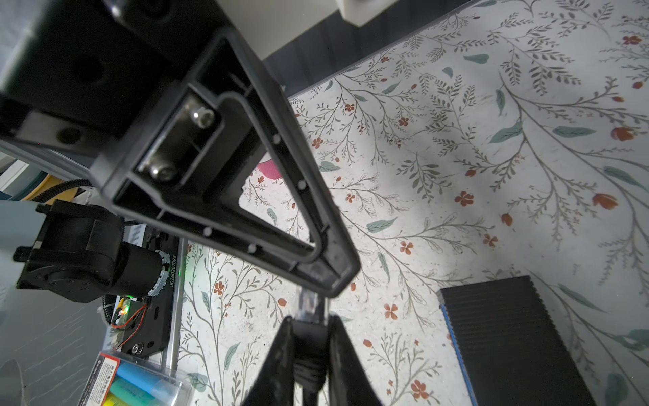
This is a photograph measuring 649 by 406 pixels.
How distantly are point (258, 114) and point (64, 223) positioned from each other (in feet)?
0.980

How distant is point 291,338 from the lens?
3.10 inches

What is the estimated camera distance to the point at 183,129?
7.1cm

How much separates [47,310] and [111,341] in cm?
20.6

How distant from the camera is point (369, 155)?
0.313 m

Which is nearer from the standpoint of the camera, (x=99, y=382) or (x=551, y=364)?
(x=551, y=364)

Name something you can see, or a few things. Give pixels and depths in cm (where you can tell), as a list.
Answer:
- clear plastic plug (309, 302)
- ribbed black switch box (509, 337): 16.7 cm
- floral-print mat (457, 158): 26.7 cm

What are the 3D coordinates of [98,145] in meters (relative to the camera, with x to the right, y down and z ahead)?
(-0.069, -0.016, 0.073)

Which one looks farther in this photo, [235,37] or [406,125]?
[406,125]

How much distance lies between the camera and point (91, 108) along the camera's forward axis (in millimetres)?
64

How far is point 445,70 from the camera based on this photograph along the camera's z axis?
0.331m

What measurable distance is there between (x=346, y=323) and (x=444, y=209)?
0.153 m

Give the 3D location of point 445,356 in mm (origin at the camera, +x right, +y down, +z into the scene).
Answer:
(114, 127, 195)

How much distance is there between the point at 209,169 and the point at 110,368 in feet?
1.139

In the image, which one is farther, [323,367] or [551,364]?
[551,364]

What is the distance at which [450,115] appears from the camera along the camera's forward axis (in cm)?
29.5

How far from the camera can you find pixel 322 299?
0.084 m

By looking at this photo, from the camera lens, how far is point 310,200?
0.247ft
